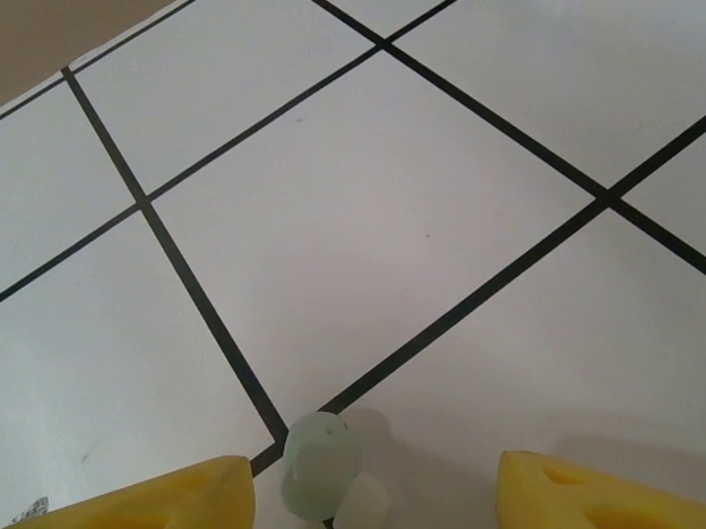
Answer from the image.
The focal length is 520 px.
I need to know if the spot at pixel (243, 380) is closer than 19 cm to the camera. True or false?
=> true
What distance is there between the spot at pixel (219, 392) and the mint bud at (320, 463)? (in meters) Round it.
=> My estimate is 0.04 m.
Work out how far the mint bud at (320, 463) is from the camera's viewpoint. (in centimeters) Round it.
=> Maybe 11 cm.
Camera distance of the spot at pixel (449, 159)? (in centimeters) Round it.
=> Depth: 15 cm.
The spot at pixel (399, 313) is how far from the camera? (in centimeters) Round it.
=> Close to 13 cm.
